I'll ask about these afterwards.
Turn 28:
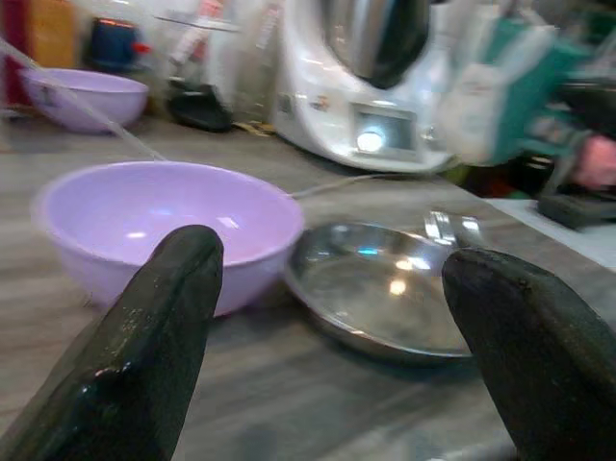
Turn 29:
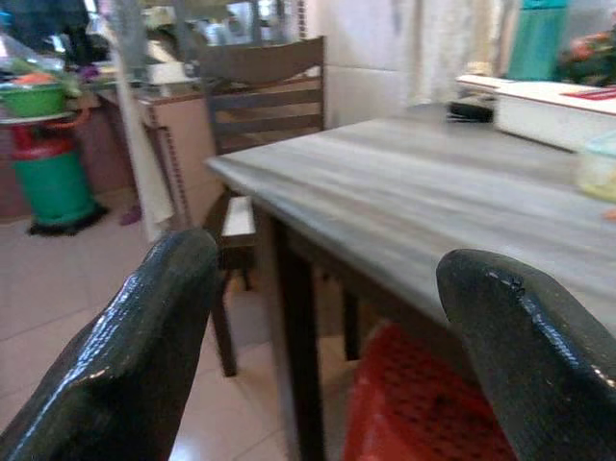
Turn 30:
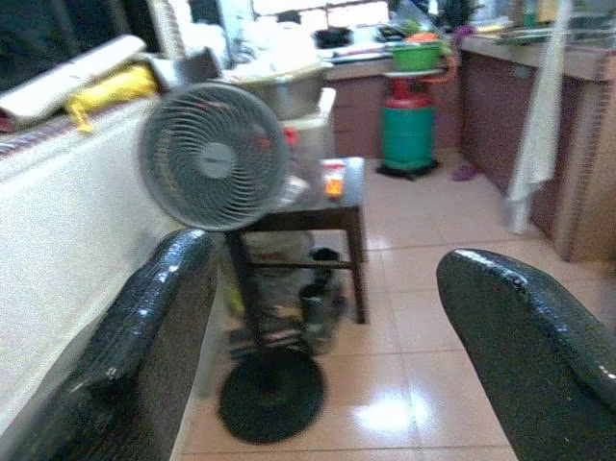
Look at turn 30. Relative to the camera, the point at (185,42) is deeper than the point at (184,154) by 46 cm.
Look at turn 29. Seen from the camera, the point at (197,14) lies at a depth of 114 cm.
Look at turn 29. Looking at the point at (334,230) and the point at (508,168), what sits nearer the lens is the point at (334,230).
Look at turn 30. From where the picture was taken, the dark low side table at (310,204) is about 102 cm away.
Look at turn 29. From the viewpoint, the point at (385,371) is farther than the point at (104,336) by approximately 45 cm.
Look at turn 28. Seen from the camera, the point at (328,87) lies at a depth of 58 cm.
